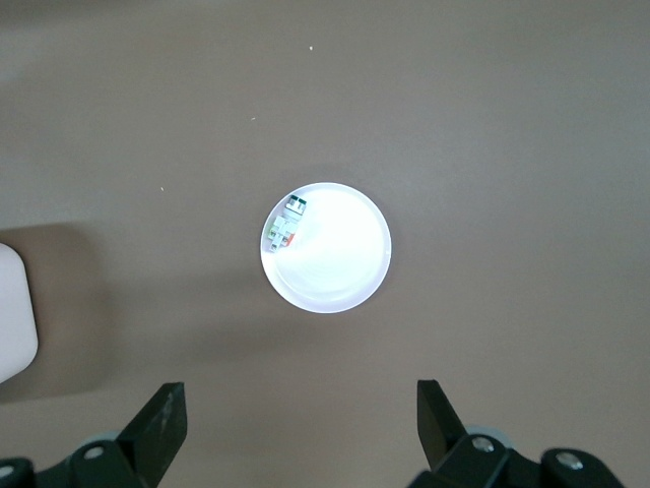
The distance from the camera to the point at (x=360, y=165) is 22.2 inches.
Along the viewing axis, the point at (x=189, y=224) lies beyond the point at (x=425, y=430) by 17.1 inches.
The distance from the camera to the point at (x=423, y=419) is 5.6 inches.
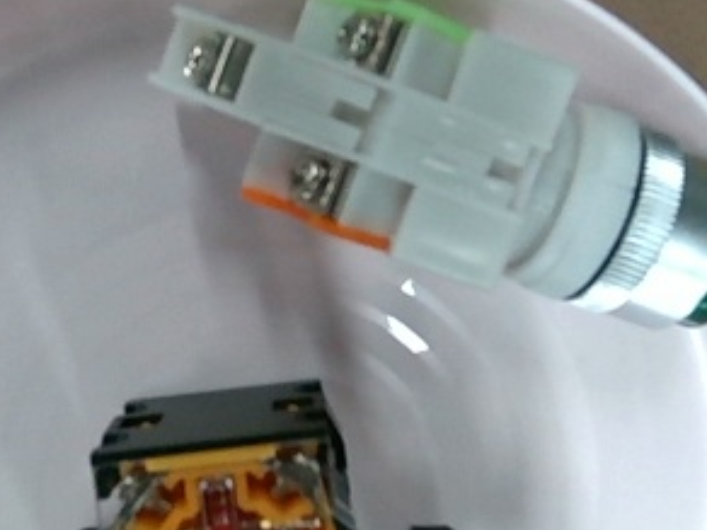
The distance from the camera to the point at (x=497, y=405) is 6.1 inches.
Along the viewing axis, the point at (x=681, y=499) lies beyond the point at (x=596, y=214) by 1.5 inches.
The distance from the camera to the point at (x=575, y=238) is 4.8 inches.
